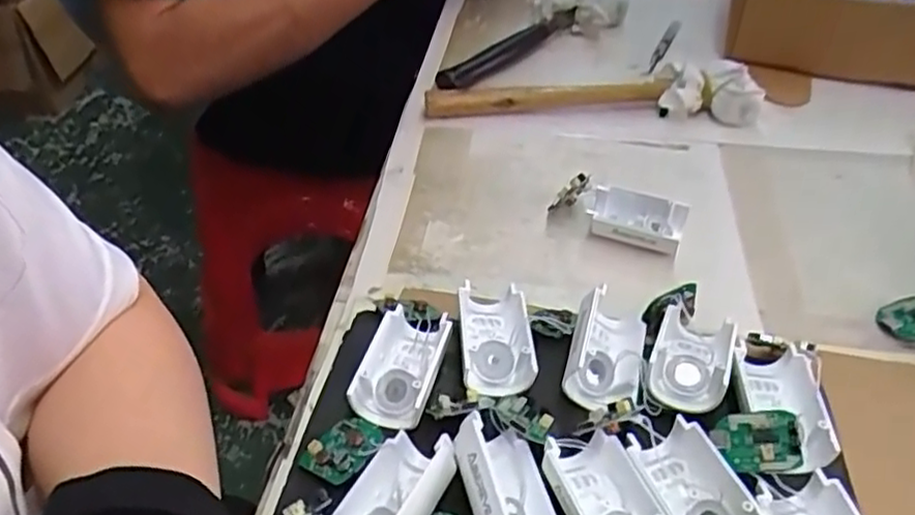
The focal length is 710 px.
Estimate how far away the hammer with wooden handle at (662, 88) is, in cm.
55.3
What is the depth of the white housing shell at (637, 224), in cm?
44.8
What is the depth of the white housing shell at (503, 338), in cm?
35.6
